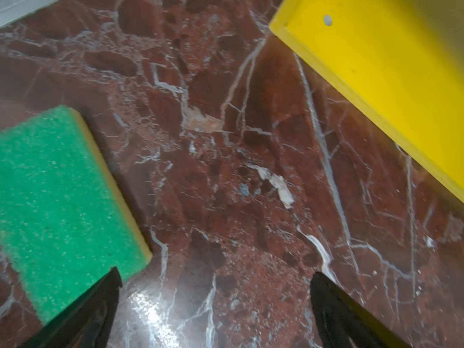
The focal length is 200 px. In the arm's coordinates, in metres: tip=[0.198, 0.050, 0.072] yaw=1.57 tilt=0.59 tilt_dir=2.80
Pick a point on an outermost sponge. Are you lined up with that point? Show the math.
Outermost sponge: pixel (34, 172)
Going straight down, the gripper lands at: (193, 246)
Offset right in the picture: about -0.104 m
Offset up in the picture: about 0.054 m
Picture right, in the arm's axes = (cos(yaw), sin(yaw)) = (cos(1.57), sin(1.57)) = (0.001, 1.000)
Picture up, in the arm's axes = (-sin(yaw), cos(yaw)) = (-1.000, 0.001)
Move = offset right * picture right + offset up * picture up = -0.104 * (0.001, 1.000) + 0.054 * (-1.000, 0.001) = (-0.054, -0.104) m
Goal = tip + move = (0.198, 0.050) + (-0.054, -0.104) = (0.144, -0.054) m
Distance to move = sqrt((-0.054)^2 + (-0.104)^2) = 0.117 m
Lined up (within 0.02 m)? 0.117 >= 0.02, so no
